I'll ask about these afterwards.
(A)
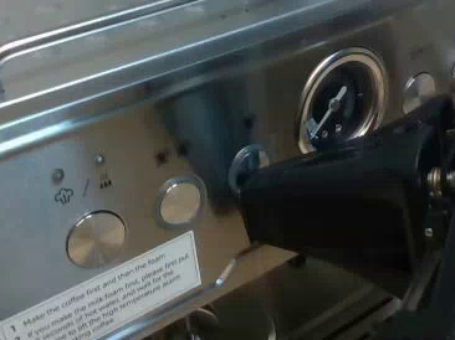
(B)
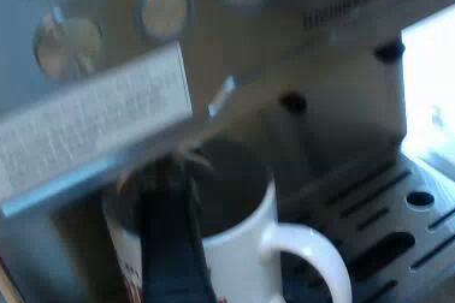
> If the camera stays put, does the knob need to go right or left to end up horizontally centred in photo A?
right
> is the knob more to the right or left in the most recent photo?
left
